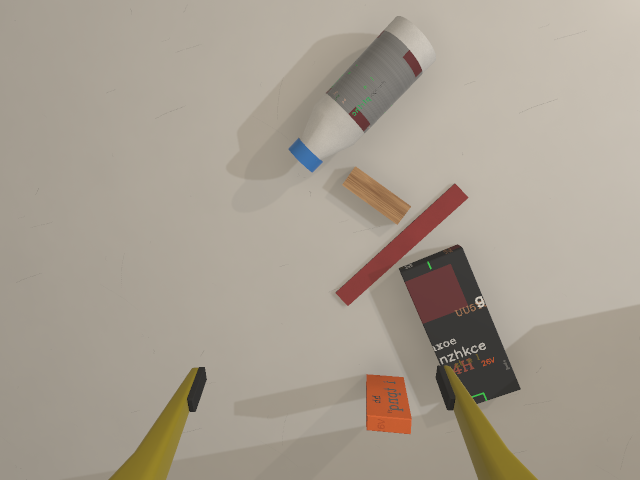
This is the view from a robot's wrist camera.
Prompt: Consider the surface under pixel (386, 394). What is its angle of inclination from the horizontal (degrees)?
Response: 90°.

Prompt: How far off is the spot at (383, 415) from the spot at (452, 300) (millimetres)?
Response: 117 mm.

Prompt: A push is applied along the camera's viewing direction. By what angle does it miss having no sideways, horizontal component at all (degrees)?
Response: 11°.

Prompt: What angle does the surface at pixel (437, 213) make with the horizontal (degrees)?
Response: 0°.

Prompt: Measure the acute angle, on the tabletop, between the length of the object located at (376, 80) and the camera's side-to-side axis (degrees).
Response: 45°.

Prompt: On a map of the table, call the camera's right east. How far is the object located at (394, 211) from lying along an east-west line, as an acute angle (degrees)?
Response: 35°.

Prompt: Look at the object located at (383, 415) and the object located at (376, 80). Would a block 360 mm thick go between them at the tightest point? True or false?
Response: False.

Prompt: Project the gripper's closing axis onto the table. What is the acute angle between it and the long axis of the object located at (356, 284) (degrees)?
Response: 44°.

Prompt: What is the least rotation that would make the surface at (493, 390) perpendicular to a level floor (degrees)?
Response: 90°.

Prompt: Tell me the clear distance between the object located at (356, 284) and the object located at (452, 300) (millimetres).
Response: 6 mm.

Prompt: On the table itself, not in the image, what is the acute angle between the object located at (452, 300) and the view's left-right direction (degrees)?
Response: 66°.

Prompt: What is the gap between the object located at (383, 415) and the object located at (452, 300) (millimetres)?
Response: 38 mm.

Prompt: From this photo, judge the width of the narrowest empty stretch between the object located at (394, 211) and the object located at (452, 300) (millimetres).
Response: 40 mm.

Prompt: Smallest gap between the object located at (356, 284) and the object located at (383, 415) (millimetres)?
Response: 74 mm.

